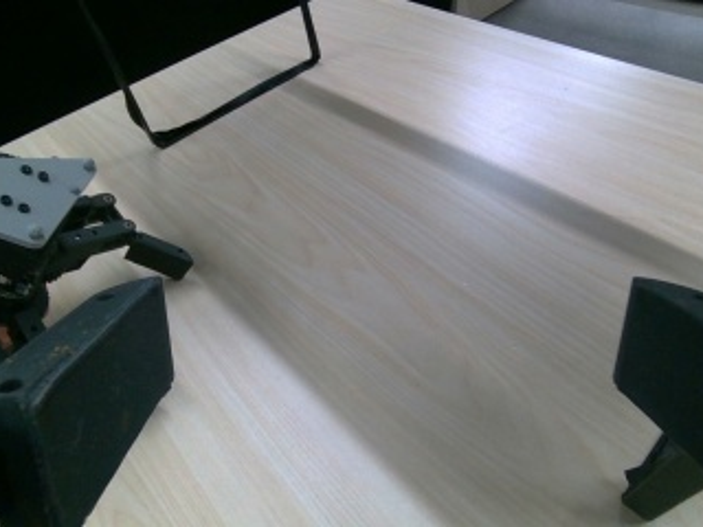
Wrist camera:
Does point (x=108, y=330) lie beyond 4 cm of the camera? Yes
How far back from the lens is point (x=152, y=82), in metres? Its depth is about 0.507 m.
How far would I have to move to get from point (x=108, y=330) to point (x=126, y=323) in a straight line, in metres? It comes to 0.004 m.
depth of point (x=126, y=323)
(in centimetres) That's 7.7 cm.
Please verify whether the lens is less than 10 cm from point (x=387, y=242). No
